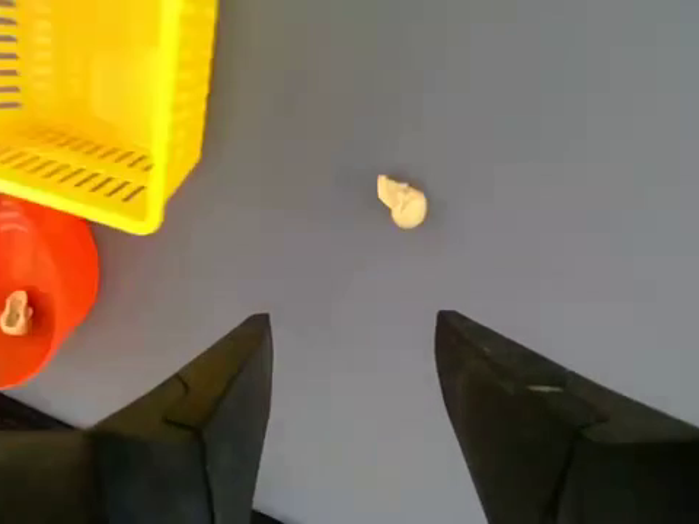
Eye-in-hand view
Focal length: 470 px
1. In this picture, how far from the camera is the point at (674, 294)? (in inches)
7.8 inches
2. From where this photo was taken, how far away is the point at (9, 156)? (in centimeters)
17.8 centimeters
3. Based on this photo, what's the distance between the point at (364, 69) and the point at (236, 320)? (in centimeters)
13.3 centimeters
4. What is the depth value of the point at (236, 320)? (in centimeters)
23.6 centimeters
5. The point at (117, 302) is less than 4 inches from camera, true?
No
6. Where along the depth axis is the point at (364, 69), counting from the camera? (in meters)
0.184 meters
